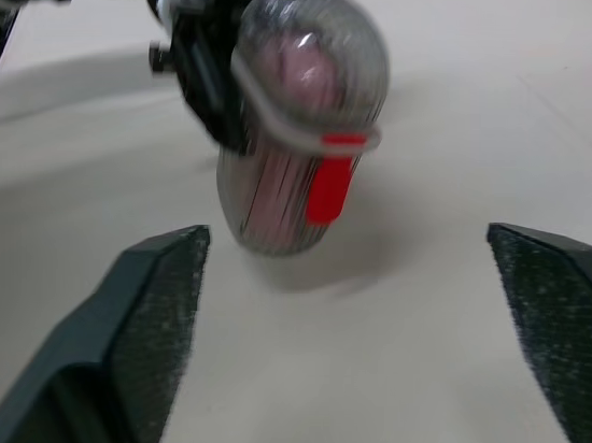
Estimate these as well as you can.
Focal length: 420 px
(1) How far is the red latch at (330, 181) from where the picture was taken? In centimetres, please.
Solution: Measured from the camera, the red latch at (330, 181) is 16.9 cm away.
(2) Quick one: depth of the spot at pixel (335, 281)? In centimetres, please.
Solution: The camera is separated from the spot at pixel (335, 281) by 20.8 cm.
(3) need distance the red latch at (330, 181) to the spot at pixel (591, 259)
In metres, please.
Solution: The red latch at (330, 181) and the spot at pixel (591, 259) are 0.107 m apart.
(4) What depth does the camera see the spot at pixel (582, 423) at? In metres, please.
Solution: The spot at pixel (582, 423) appears at a camera distance of 0.069 m.
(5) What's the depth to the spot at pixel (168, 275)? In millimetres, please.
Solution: The camera sees the spot at pixel (168, 275) at a depth of 76 mm.
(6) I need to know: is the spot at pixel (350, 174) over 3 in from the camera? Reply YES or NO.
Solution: YES
